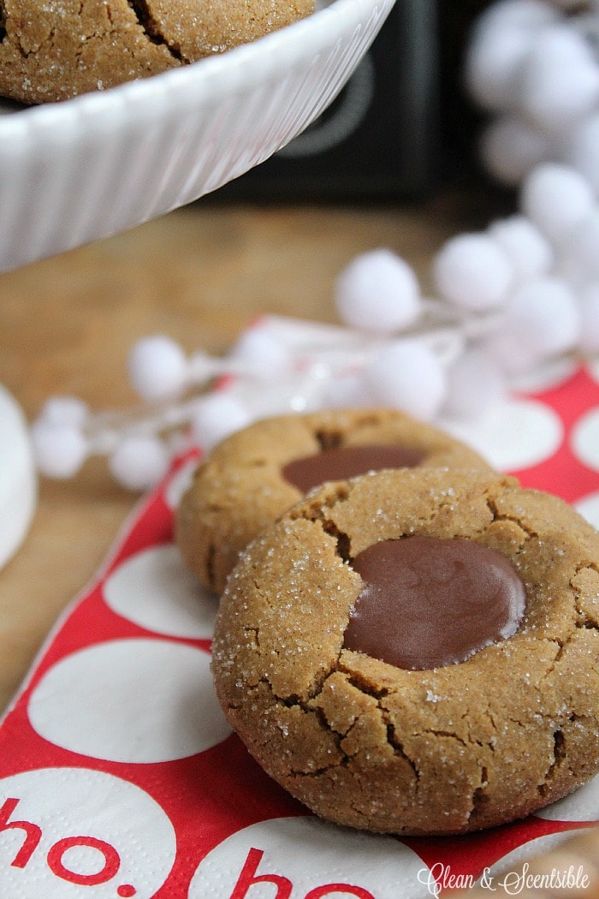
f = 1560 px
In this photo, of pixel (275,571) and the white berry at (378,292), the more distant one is the white berry at (378,292).
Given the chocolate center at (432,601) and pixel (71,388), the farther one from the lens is pixel (71,388).
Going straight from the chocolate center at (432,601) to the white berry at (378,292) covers 10 cm.
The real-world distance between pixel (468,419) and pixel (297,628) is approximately 12 cm.
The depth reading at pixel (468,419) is 35 cm.
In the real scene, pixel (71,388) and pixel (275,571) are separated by 14 cm, point to point.
